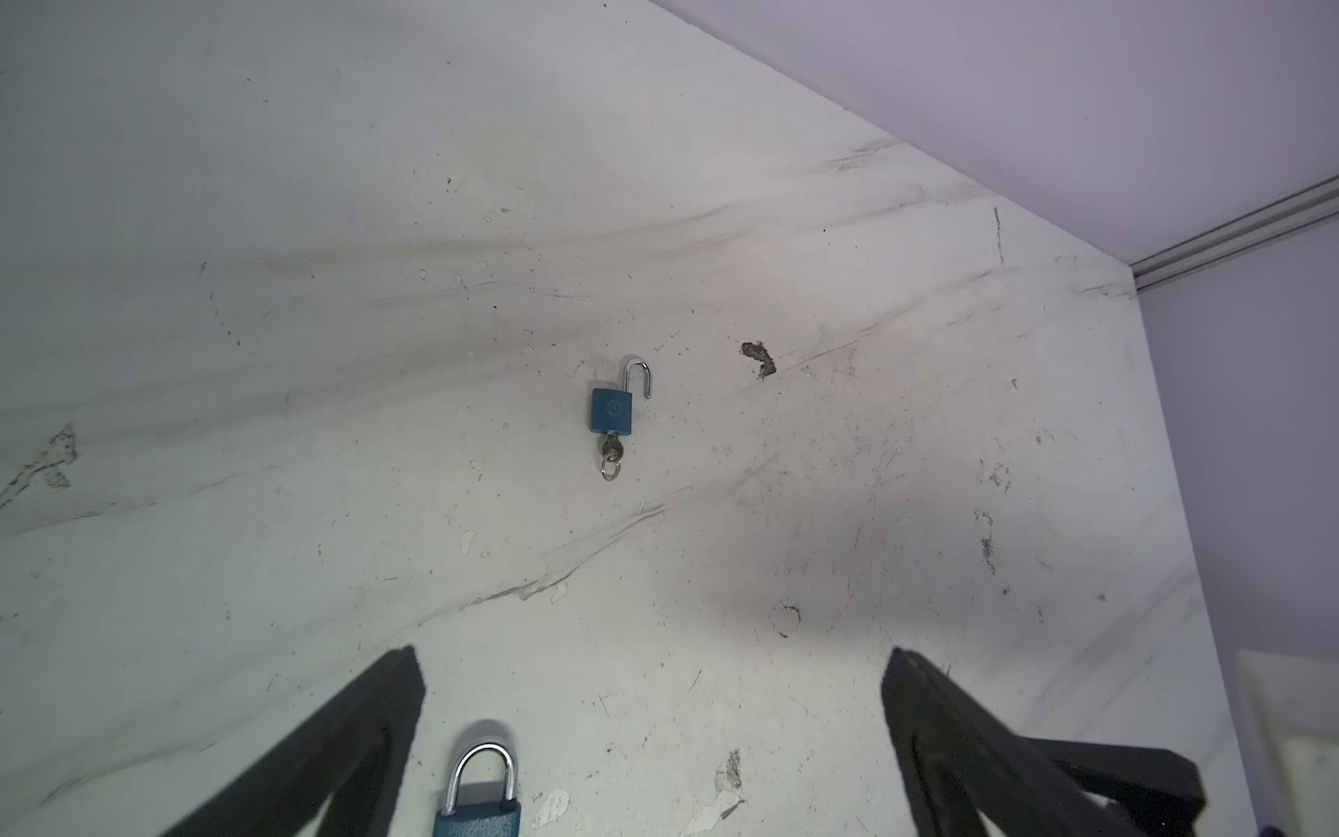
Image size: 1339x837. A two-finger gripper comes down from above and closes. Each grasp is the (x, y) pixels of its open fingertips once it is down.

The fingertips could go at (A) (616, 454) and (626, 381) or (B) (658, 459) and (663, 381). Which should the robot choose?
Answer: A

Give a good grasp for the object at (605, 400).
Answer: [[572, 409], [644, 418]]

